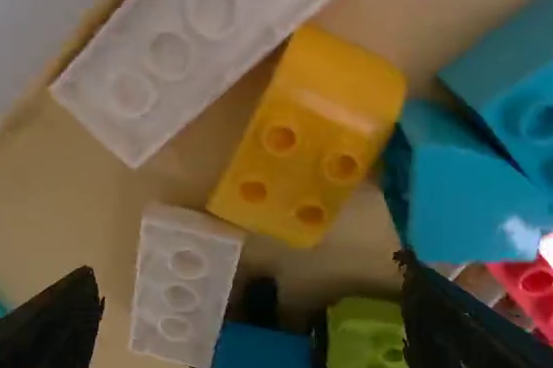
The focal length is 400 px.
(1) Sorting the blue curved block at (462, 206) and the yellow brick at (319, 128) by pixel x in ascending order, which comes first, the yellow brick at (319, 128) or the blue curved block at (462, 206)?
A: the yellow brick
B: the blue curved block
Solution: A
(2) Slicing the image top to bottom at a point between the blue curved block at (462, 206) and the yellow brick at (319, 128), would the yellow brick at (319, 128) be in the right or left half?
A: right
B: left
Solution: B
